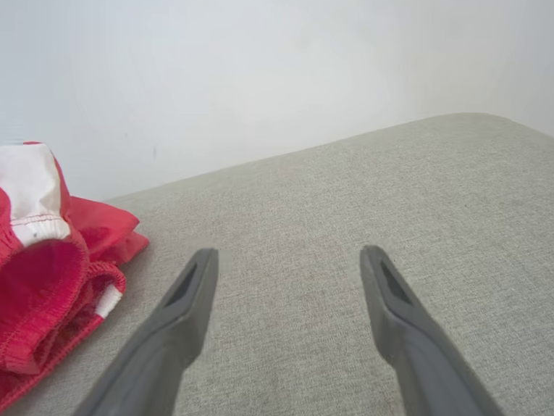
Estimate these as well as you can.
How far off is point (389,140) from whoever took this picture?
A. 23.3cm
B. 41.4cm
B
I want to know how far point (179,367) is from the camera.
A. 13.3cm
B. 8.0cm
B
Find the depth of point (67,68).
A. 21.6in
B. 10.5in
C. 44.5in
A
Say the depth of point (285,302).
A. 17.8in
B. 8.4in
B
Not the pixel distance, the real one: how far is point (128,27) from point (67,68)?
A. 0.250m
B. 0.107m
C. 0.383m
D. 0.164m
B
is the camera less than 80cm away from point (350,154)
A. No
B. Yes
B
